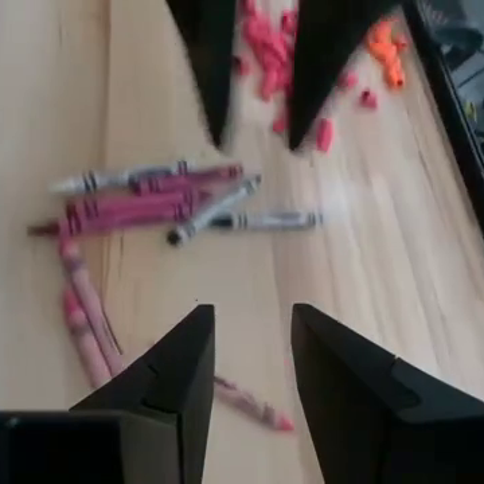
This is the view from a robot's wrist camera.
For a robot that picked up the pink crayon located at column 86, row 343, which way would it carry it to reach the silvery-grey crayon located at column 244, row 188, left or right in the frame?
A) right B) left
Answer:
A
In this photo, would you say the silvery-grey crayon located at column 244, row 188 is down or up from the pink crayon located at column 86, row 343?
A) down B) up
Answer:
B
